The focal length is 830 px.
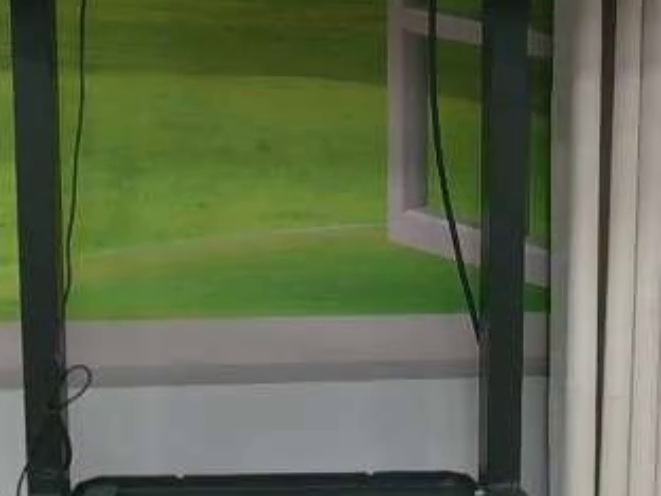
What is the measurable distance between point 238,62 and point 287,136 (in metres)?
0.109

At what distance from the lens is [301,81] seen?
1.069 m

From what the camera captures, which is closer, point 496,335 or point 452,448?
point 496,335

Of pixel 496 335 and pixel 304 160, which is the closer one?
pixel 496 335

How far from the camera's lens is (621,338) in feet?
3.186

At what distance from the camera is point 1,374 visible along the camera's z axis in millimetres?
1014

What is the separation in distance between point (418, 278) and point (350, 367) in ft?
0.478

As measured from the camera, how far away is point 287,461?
3.496ft

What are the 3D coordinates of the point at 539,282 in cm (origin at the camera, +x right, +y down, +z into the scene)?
(27.2, 4.8, 109.7)

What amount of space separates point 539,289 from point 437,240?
0.149 meters

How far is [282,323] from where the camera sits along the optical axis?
106.4 centimetres

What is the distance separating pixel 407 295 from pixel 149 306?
13.11 inches

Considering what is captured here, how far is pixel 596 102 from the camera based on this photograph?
3.236 ft

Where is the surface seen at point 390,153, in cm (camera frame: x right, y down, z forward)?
(7.6, -11.8, 108.4)

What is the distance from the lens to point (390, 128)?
108.5 centimetres

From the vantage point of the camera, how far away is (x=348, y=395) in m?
1.076

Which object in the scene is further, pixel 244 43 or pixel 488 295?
pixel 244 43

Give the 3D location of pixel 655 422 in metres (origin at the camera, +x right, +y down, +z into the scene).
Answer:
(0.383, 0.207, 0.976)

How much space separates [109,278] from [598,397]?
613 mm

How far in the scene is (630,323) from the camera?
973 mm

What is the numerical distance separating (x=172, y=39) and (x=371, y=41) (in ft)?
0.817
